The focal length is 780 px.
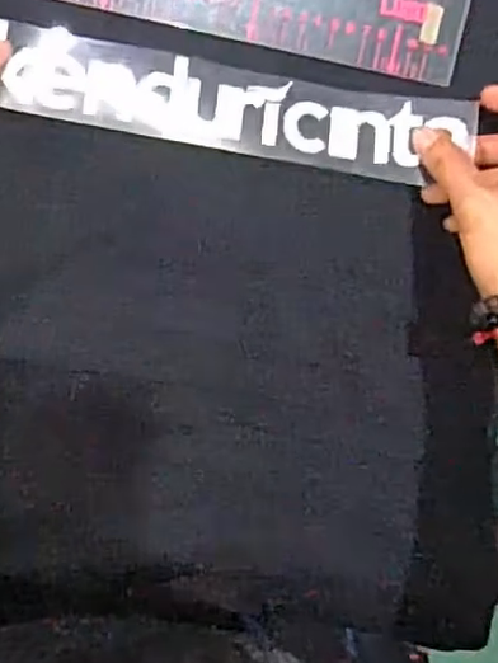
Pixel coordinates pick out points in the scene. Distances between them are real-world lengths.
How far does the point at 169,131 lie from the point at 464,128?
0.179 meters

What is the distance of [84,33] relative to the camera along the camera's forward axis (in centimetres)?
43.1

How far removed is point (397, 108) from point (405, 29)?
1.91 inches

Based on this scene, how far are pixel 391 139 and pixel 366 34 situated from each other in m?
0.066

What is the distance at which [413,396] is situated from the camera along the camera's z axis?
0.527 m

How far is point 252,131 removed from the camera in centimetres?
46.1

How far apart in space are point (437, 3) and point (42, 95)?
248 mm

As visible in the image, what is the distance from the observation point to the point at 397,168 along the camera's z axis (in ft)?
1.575

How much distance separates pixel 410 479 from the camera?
0.528 metres

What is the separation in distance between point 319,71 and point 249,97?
47 mm

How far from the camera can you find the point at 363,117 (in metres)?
0.474

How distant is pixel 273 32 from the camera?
45.3 centimetres

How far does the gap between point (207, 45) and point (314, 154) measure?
9.3 centimetres

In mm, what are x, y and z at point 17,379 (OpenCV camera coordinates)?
(-145, 29, 484)

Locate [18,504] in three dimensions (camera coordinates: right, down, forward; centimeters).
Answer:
(-14.0, 10.4, 48.3)

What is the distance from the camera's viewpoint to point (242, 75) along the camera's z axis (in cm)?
45.5

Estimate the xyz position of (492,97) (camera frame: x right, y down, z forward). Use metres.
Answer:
(0.145, -0.140, 0.464)

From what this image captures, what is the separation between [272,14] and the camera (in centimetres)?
45.1
